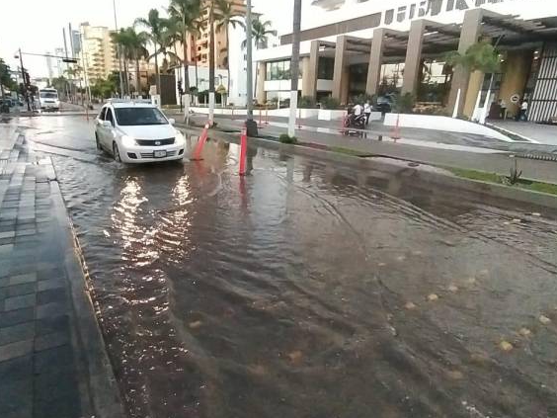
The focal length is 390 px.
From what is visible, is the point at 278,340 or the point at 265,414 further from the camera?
the point at 278,340

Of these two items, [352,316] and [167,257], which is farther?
[167,257]

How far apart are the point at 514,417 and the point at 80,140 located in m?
17.4

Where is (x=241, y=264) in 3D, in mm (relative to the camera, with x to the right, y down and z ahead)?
(-459, 672, 4696)

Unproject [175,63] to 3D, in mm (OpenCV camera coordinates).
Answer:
(-17452, -24442, 63920)

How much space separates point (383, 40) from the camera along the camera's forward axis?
29.7 metres

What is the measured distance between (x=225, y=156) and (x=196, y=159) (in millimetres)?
1424

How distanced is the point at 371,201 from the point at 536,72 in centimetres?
2878

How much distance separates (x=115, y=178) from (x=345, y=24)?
3853cm

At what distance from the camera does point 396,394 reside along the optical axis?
2.77m

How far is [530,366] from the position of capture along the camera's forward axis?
317 centimetres

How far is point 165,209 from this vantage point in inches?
266

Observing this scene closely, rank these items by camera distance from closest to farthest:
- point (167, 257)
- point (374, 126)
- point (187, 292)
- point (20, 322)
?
point (20, 322) → point (187, 292) → point (167, 257) → point (374, 126)

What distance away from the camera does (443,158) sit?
512 inches

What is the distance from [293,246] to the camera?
17.5ft

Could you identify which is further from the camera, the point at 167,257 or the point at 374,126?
the point at 374,126

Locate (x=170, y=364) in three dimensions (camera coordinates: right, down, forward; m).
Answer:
(-0.83, 1.18, 2.91)

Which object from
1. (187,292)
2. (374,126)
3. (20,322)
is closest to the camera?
(20,322)

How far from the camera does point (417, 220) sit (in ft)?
22.2

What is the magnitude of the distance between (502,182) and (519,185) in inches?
13.1

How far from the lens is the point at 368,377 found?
2.92 m

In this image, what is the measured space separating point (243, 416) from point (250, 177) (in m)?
7.57

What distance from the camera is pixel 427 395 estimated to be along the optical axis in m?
2.77
